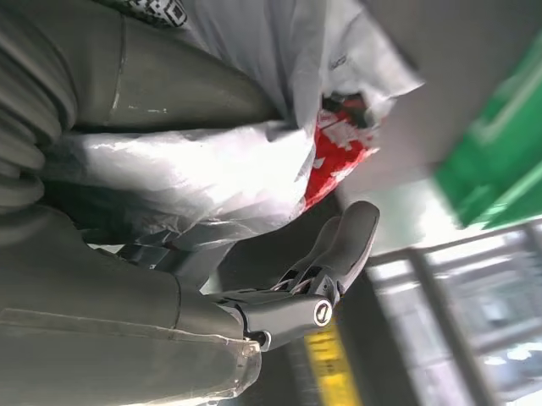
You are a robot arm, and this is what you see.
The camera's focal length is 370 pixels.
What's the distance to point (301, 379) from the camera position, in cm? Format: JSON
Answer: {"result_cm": 26.7}
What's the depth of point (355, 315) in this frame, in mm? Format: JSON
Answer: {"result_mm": 289}
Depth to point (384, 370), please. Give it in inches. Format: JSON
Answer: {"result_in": 10.7}
